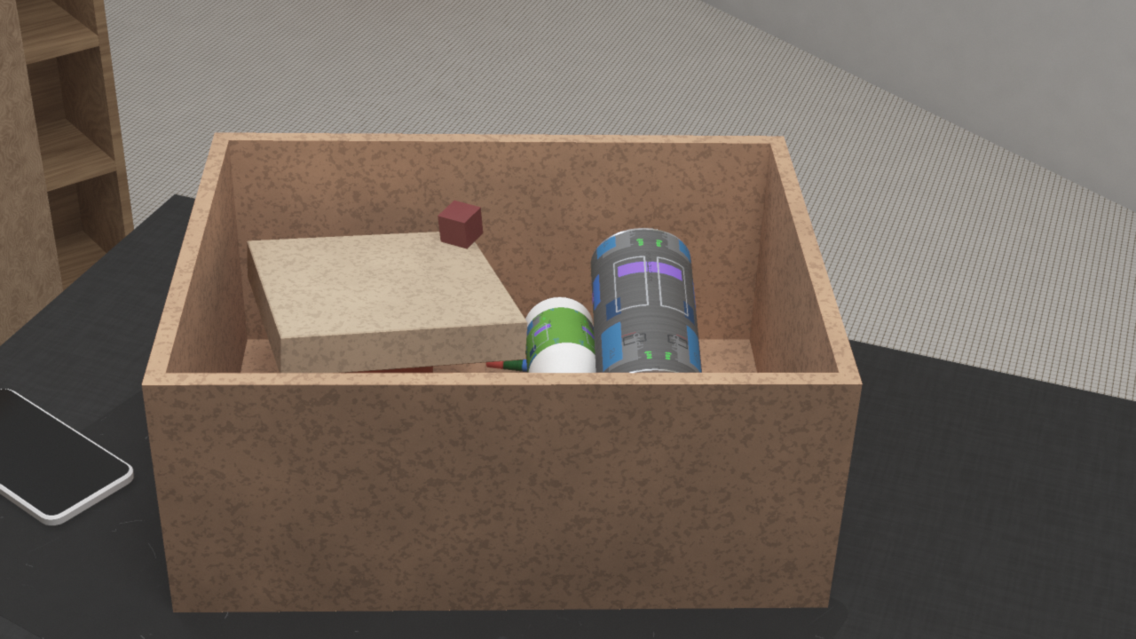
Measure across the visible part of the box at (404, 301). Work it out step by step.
Real size ≈ 16.1 cm
Edge pixels: (258, 308), (510, 296)
Size in pixels = √((510 - 258)² + (308 - 296)²) = 252 px
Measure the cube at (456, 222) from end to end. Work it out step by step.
Real size ≈ 3.1 cm
Edge pixels: (439, 218), (481, 230)
Size in pixels = √((481 - 439)² + (230 - 218)²) = 44 px
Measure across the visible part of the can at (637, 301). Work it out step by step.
Real size ≈ 6.4 cm
Edge pixels: (593, 304), (694, 299)
Size in pixels = √((694 - 593)² + (304 - 299)²) = 101 px
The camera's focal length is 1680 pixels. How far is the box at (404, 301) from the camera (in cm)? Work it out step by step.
Depth = focal length × real size / size in pixels = 1680 × 16.1 / 252 = 107.3 cm
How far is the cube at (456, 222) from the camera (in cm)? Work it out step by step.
Depth = focal length × real size / size in pixels = 1680 × 3.1 / 44 = 118.4 cm
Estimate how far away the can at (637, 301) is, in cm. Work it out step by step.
Depth = focal length × real size / size in pixels = 1680 × 6.4 / 101 = 106.5 cm
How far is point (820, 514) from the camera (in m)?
0.998
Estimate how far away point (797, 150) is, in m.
3.533
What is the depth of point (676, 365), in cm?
102.0
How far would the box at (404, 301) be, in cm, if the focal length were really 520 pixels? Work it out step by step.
Depth = focal length × real size / size in pixels = 520 × 16.1 / 252 = 33.2 cm
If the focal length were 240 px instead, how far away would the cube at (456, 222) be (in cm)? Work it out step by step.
Depth = focal length × real size / size in pixels = 240 × 3.1 / 44 = 16.9 cm
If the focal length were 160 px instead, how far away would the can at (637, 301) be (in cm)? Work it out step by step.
Depth = focal length × real size / size in pixels = 160 × 6.4 / 101 = 10.1 cm
